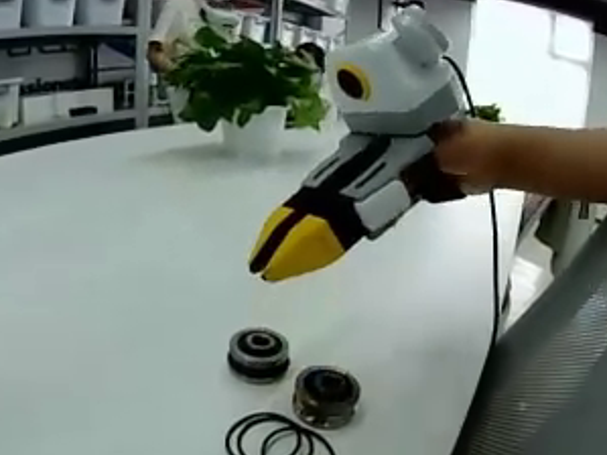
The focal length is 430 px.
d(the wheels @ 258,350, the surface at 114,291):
168 mm.
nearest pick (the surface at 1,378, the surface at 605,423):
The surface at 605,423.
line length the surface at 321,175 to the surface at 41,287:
281 mm.
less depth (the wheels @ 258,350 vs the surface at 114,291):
The wheels @ 258,350.
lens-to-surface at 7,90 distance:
1888 mm.
